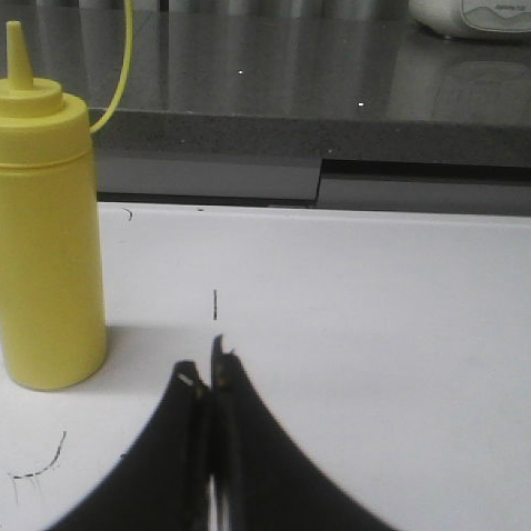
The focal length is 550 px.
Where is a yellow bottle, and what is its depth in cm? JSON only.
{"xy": [28, 150], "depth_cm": 25.2}
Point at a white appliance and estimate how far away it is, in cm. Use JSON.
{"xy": [452, 17], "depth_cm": 82.8}
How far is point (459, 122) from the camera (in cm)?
49.7
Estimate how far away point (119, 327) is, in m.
0.381
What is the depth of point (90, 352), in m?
0.331
